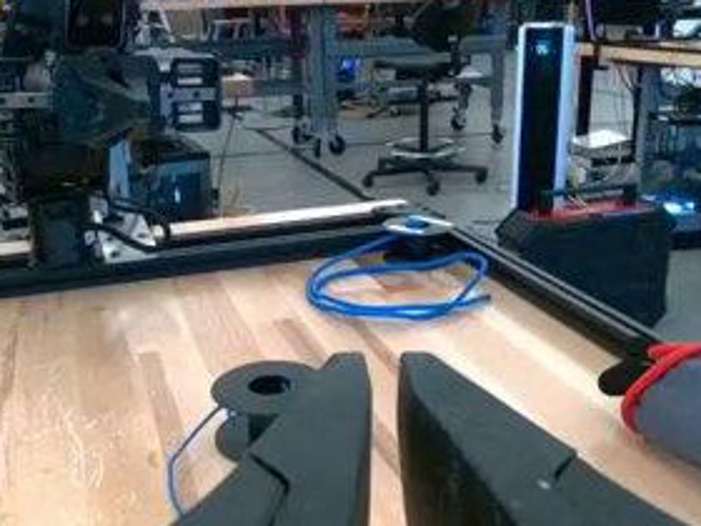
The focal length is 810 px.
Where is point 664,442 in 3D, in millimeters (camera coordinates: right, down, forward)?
(166, 95, 433)

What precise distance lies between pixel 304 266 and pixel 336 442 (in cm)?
68.6

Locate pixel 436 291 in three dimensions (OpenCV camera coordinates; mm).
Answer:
(72, 24, 684)

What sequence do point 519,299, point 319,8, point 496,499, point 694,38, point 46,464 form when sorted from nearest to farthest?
point 496,499
point 46,464
point 519,299
point 694,38
point 319,8

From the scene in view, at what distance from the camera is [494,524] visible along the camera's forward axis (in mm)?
69

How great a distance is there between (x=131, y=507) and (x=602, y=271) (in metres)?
2.273

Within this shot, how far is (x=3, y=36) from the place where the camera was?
1.815 ft

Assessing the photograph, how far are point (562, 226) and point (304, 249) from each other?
1.733 m

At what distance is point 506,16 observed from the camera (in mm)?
5089

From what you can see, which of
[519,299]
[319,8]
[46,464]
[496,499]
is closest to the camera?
[496,499]

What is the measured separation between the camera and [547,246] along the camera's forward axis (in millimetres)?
2372

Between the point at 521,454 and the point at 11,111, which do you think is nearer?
the point at 521,454

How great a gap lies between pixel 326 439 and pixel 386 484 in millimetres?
356

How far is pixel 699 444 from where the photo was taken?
1.342ft

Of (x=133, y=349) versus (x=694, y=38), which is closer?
(x=133, y=349)

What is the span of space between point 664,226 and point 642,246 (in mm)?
101

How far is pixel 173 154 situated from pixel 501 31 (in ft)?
9.820

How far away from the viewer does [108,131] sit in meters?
0.524

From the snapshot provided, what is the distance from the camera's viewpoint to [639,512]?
0.065 metres

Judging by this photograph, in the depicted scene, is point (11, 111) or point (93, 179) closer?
point (11, 111)

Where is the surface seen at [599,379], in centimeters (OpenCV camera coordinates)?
(14.6, 6.9, 48.2)

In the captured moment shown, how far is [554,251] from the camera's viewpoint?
2.392 meters

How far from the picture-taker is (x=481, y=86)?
5754 mm
